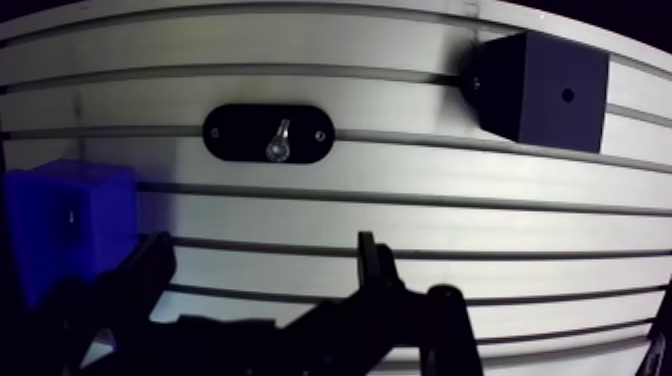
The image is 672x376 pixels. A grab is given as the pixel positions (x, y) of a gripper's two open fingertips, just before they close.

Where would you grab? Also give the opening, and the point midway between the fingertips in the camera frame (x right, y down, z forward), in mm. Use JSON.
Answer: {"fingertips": [[529, 150], [537, 31]], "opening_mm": 90, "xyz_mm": [149, -79, 244]}

